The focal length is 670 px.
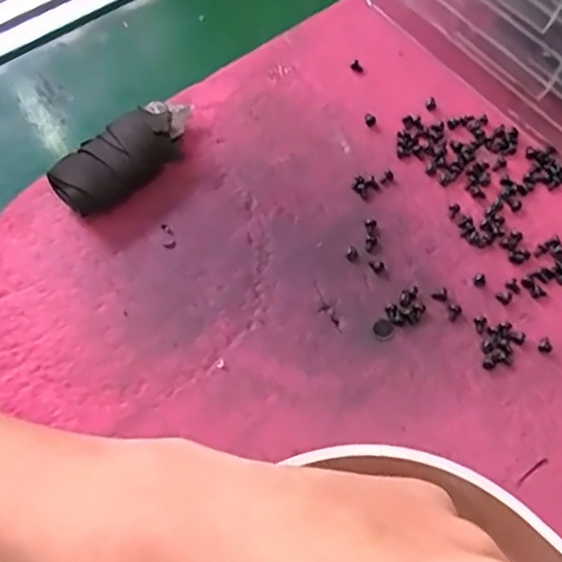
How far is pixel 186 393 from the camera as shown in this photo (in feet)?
0.858

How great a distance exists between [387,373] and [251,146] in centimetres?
12.7

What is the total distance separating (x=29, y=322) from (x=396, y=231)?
16.0 centimetres

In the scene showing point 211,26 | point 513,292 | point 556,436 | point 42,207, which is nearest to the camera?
point 556,436

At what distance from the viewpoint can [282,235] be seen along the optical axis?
0.964 feet

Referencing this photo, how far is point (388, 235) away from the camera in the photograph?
29.3 centimetres

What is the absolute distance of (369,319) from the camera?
27.4cm

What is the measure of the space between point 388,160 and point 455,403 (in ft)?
0.388

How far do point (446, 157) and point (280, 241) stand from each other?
0.089 metres

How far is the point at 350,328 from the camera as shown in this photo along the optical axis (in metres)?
0.273

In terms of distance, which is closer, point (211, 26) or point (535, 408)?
point (535, 408)

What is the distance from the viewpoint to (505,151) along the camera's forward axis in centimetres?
31.1

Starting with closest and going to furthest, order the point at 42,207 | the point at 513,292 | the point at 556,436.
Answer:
the point at 556,436 < the point at 513,292 < the point at 42,207

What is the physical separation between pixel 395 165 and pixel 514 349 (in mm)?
100

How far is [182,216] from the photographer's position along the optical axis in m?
0.298

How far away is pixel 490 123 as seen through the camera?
12.48 inches

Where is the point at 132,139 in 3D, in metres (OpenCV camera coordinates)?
(-0.066, -0.063, 0.296)

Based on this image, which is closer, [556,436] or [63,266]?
[556,436]

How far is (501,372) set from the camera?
262 mm

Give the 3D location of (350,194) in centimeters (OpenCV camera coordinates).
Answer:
(3.1, -3.9, 30.3)

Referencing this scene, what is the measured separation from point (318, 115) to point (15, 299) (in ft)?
0.530

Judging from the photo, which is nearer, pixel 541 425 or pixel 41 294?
pixel 541 425

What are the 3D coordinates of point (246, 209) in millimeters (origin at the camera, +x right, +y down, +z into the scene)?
(-15, -32, 301)
